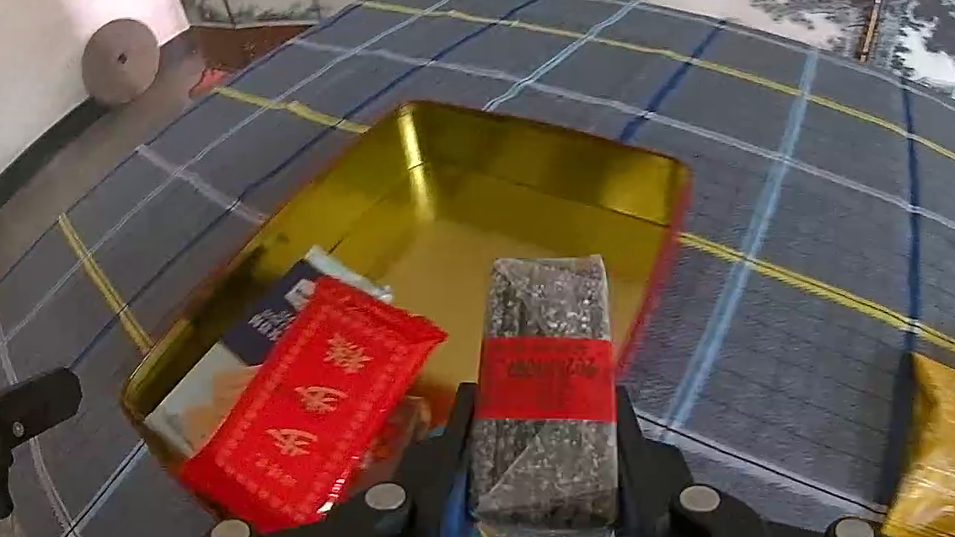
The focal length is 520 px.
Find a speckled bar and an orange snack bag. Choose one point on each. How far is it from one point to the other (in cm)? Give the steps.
Speckled bar: pixel (546, 378), depth ~ 9.9 cm
Orange snack bag: pixel (954, 458), depth ~ 16.0 cm
Gap across the image ~ 19.1 cm
Depth gap = 16.0 - 9.9 = 6.1 cm
Distance = sqrt(gap across the image**2 + depth gap**2) = sqrt(19.1**2 + 6.1**2) = 20.1 cm
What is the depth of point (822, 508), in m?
0.172
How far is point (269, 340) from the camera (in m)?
0.198
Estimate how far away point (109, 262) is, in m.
0.289
